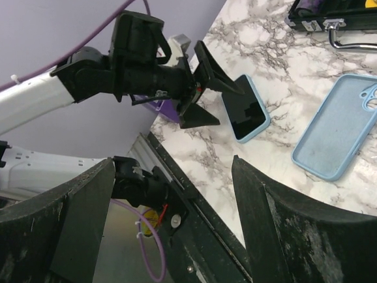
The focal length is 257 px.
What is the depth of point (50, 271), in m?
0.078
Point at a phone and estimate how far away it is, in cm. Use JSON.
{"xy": [245, 109], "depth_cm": 49.7}
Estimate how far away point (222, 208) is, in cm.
45.9
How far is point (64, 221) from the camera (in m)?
0.087
